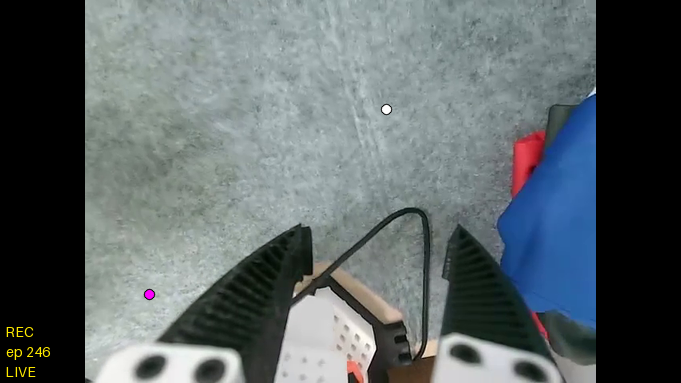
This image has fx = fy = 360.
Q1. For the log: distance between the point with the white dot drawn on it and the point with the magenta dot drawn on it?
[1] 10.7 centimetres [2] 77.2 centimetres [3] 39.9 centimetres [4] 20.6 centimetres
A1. [4] 20.6 centimetres

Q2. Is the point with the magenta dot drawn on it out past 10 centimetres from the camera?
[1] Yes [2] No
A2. [1] Yes

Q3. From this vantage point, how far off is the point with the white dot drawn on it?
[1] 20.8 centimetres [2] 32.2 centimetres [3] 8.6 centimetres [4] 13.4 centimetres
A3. [1] 20.8 centimetres

